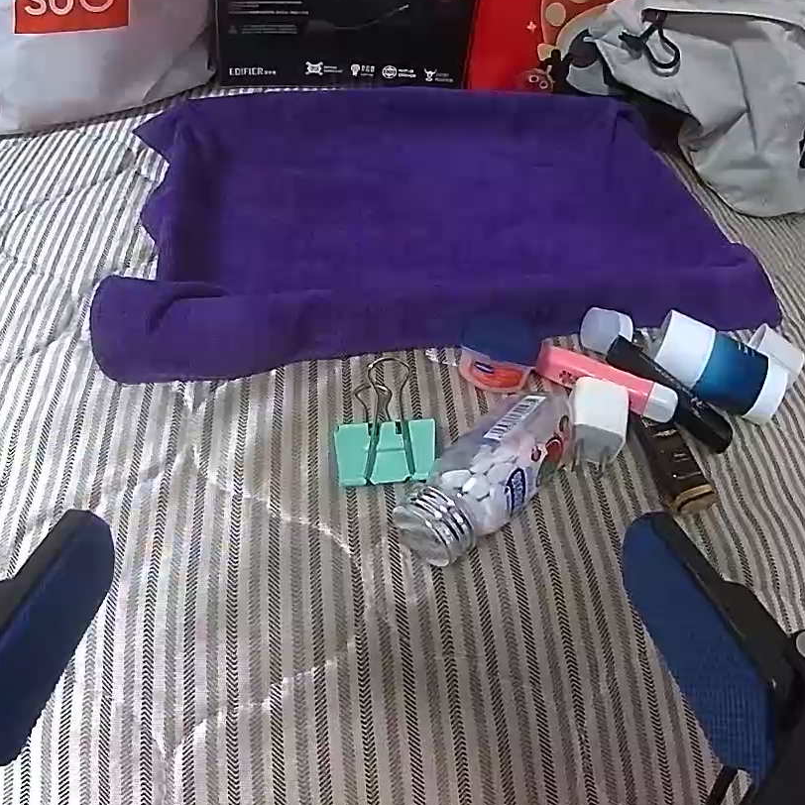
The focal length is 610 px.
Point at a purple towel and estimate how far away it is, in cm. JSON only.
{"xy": [309, 223], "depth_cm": 35.5}
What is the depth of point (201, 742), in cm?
17.5
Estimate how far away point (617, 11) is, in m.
0.39
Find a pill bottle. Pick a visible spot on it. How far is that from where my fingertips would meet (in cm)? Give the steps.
Where the fingertips would meet: at (369, 499), depth ~ 13.1 cm
Pill bottle: at (486, 474), depth ~ 22.2 cm
Ahead = object depth - fingertip depth = 22.2 - 13.1 = 9.1 cm
Right of the fingertips ~ 4.4 cm
Down from the fingertips ~ 1.5 cm
Distance = sqrt(ahead**2 + right**2 + down**2) = sqrt(9.1**2 + 4.4**2 + 1.5**2) = 10.2 cm
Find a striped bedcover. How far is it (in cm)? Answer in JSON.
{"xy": [298, 729], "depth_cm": 18.2}
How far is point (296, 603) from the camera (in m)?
0.21
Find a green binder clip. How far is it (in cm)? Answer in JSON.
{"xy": [381, 451], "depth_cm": 25.1}
